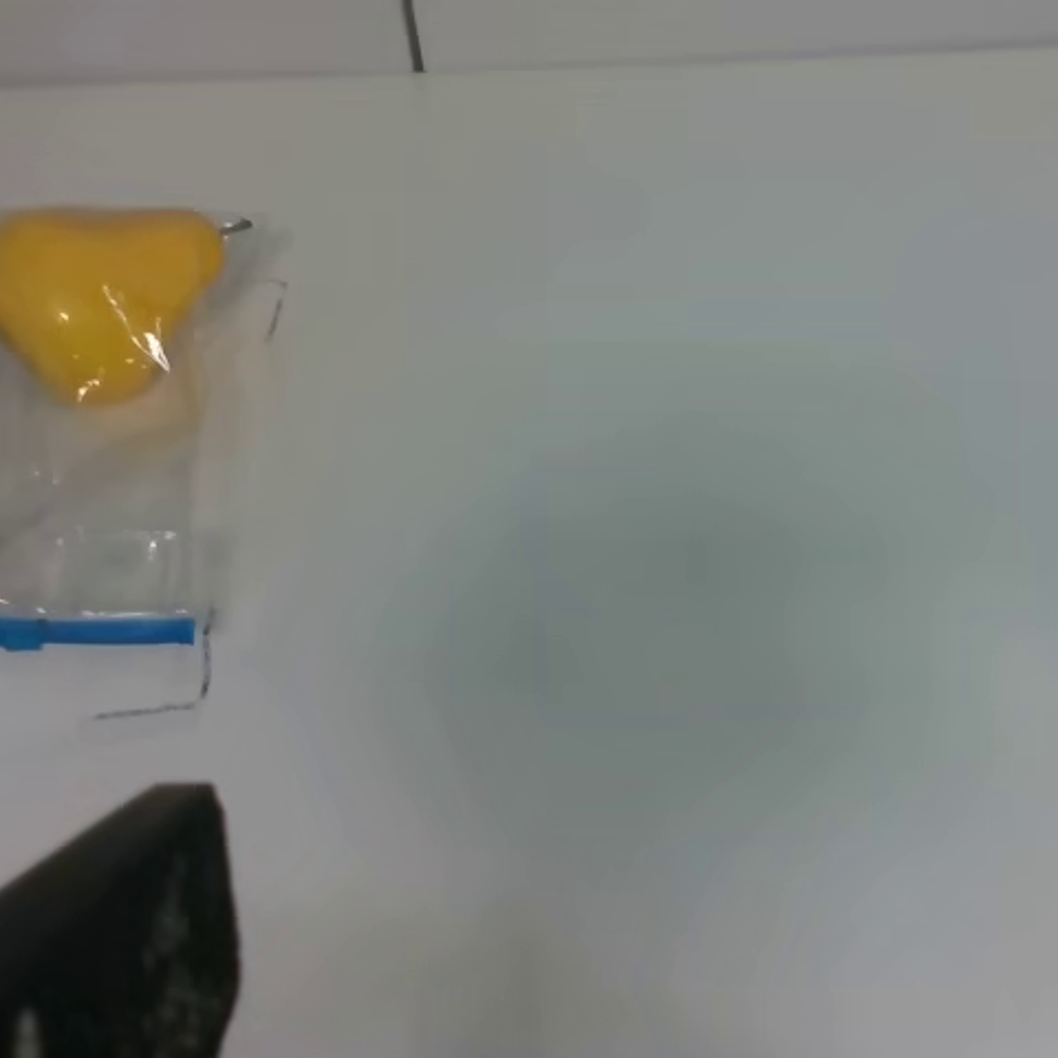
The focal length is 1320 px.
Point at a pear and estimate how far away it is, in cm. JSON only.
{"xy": [95, 285], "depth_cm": 51.1}
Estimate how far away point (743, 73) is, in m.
0.708
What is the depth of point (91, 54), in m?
0.730
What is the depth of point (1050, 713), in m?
0.437
